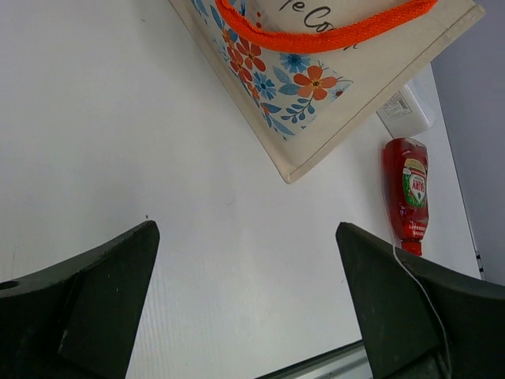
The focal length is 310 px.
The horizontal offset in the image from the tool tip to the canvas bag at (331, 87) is 3.0 inches to the right.
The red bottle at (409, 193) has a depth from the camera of 20.1 inches.
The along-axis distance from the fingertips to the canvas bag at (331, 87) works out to 7.5 inches.
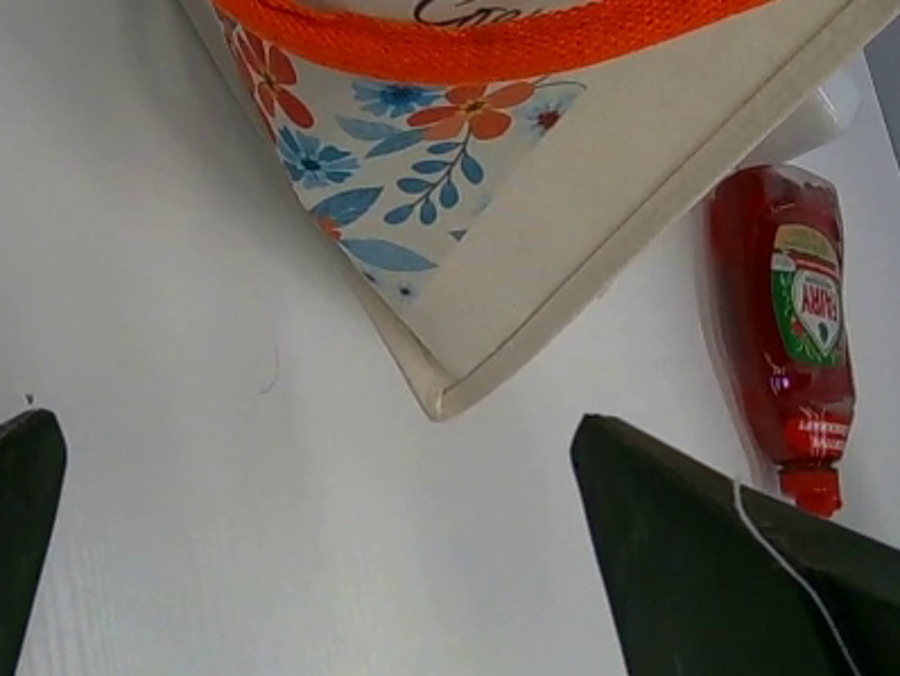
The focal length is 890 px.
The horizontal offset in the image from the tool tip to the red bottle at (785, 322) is 10.0 inches to the right.
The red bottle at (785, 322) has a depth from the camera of 19.5 inches.
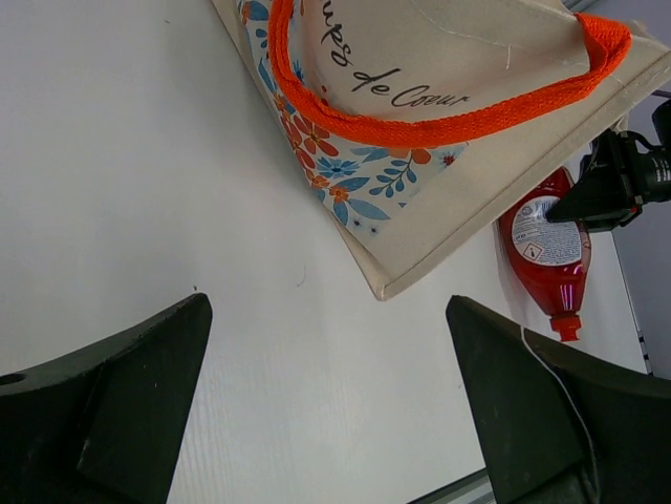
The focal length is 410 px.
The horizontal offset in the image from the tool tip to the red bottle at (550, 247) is 9.8 inches to the right.
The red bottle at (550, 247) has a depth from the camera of 18.6 inches.
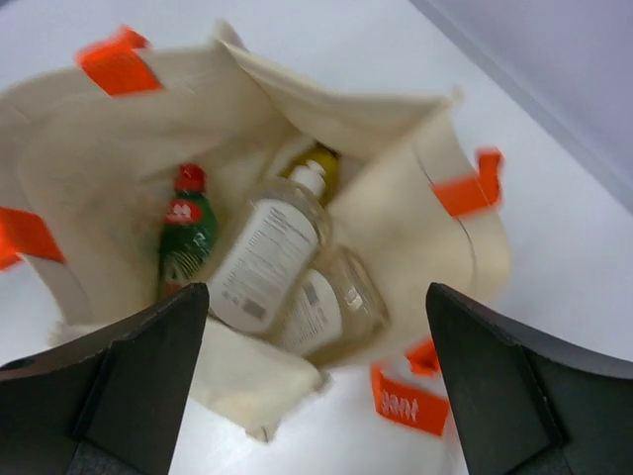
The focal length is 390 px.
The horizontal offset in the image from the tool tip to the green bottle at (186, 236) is 4.8 inches to the left.
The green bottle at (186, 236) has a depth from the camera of 14.1 inches.
